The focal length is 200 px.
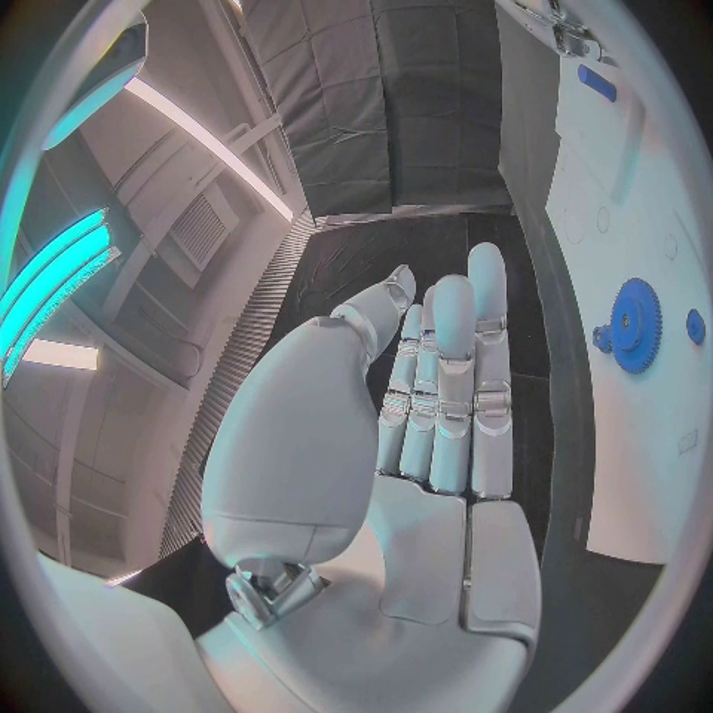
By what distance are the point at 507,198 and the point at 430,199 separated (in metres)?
0.455

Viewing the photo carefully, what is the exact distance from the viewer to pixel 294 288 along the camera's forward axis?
3.831ft

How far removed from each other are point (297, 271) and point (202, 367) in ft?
2.806

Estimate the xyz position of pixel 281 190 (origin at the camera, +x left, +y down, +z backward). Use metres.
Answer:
(0.969, -1.668, -2.055)

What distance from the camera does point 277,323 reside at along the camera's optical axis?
1.089 m

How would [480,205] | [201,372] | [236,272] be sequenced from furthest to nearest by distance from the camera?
[236,272] → [201,372] → [480,205]

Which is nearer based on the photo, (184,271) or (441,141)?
(441,141)

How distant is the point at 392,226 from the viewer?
1.097 meters

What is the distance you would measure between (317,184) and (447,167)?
80.9cm

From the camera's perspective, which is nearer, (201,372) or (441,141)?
(441,141)

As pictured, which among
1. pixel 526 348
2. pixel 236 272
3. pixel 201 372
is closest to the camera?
pixel 526 348

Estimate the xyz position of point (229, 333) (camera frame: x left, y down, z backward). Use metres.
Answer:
(0.886, -0.139, -1.198)

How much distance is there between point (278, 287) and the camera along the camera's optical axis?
4.120ft

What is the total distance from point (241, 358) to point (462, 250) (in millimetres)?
1291

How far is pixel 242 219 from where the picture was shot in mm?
1713

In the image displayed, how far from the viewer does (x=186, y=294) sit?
130.1 centimetres

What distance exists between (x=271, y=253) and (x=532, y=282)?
178.2cm

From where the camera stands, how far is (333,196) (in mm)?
1169

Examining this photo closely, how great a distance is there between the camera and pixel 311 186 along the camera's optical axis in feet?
3.724

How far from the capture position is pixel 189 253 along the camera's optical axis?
4.097 feet

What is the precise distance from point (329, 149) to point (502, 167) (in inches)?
37.72

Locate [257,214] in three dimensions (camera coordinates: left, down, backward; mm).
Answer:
(1162, -1318, -1899)
